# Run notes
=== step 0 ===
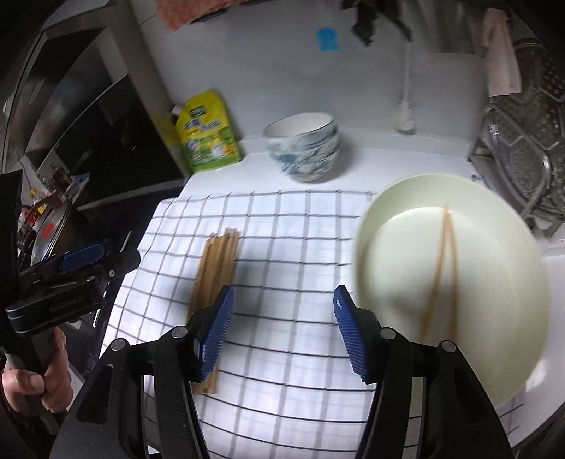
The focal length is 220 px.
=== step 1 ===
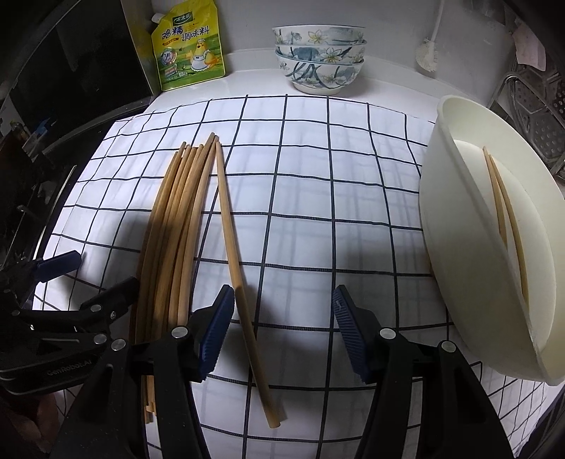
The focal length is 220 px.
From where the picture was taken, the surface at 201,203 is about 164 millimeters away.
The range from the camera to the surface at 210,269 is 143 millimeters.
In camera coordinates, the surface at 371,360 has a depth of 65 millimeters.
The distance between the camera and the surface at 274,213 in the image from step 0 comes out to 335 millimeters.
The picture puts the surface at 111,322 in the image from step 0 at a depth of 274 millimeters.
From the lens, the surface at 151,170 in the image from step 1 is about 186 millimeters away.
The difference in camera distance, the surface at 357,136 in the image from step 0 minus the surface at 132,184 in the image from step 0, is -94 millimeters.
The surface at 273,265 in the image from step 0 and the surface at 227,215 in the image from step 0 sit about 125 millimeters from each other.
